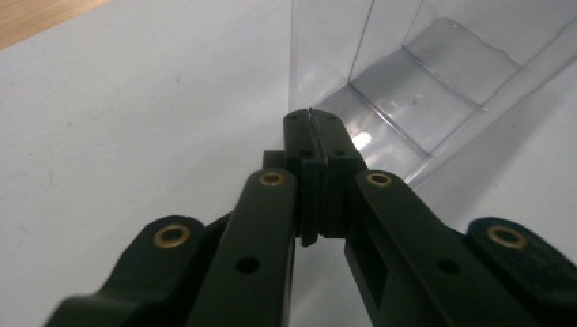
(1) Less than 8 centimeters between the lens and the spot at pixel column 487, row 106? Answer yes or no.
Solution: No
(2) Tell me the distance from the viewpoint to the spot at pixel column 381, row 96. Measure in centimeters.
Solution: I'd say 15.2 centimeters.
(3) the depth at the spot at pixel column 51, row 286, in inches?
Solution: That's 4.3 inches.
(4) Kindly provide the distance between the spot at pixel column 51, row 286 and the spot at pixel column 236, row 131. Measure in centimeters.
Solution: Somewhere around 9.4 centimeters.
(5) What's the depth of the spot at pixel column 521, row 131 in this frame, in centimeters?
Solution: Depth: 14.2 centimeters.
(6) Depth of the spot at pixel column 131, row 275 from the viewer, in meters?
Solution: Looks like 0.054 meters.
